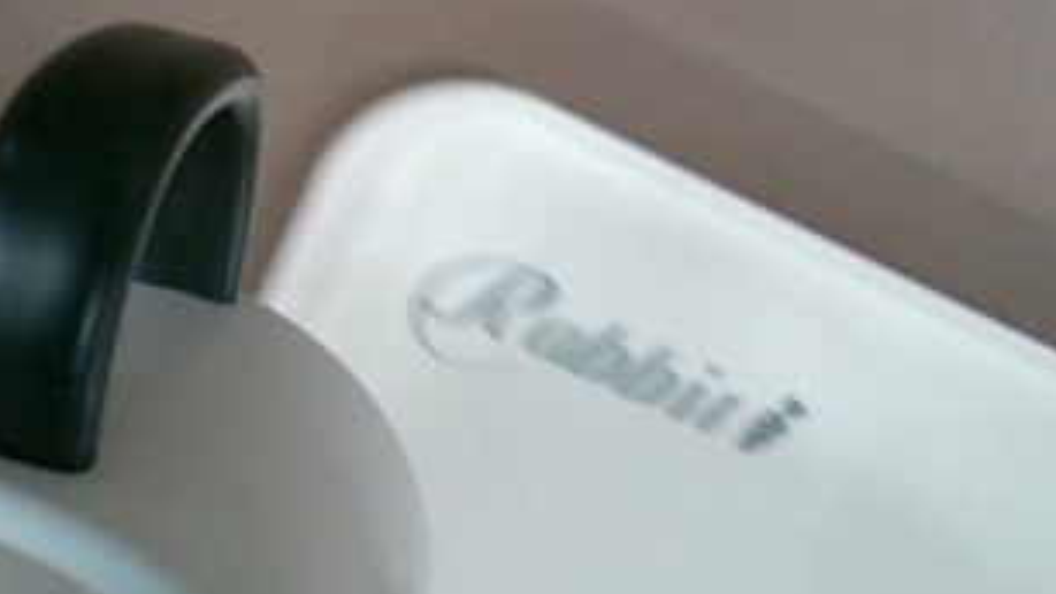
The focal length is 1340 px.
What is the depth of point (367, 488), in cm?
15.9
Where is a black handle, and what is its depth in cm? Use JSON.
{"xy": [112, 174], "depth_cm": 11.4}
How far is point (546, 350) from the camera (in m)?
0.288
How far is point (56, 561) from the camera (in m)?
0.110
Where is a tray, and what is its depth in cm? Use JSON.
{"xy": [819, 561], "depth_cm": 30.0}
